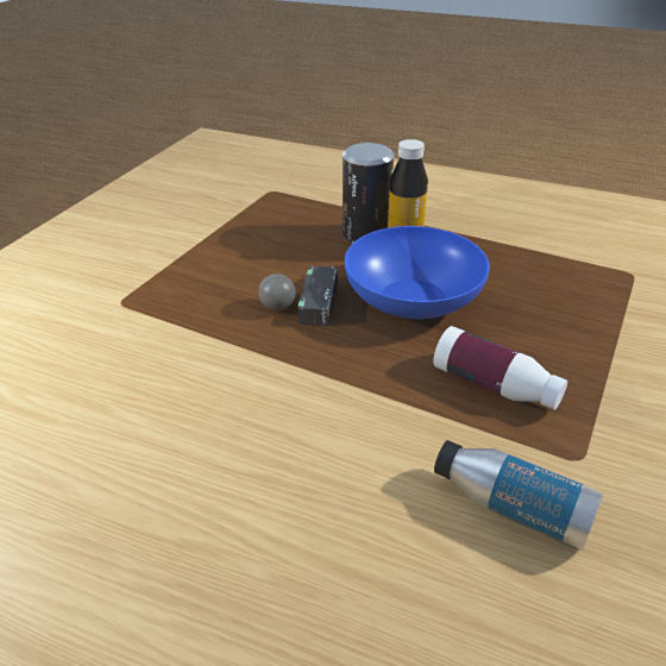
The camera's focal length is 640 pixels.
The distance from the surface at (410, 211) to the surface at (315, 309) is 0.190 metres.
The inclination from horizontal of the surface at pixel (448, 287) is 31°.
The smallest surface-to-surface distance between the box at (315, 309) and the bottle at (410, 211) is 0.096 metres.
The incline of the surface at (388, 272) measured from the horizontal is 34°.
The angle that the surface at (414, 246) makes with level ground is 56°.
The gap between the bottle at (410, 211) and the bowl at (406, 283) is 0.009 metres.
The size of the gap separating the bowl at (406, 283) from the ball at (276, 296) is 0.062 metres.
